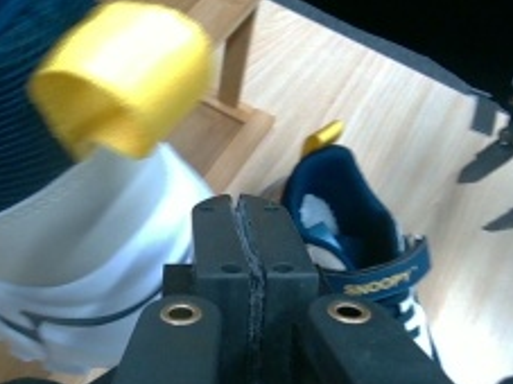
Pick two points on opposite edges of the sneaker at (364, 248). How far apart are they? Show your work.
Physical size ~ 14.8 cm
Edges: (300, 160), (432, 341)
Apparent size = sqrt((432 - 300)**2 + (341 - 160)**2) = 224 px
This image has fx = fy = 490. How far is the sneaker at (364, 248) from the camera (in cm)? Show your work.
Depth = focal length * physical size / apparent size = 490 * 14.8 / 224 = 32.4 cm
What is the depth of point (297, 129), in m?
0.456
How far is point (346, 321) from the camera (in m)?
0.076
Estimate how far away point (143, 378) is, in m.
0.065
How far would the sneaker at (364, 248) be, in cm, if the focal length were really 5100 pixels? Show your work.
Depth = focal length * physical size / apparent size = 5100 * 14.8 / 224 = 337.0 cm
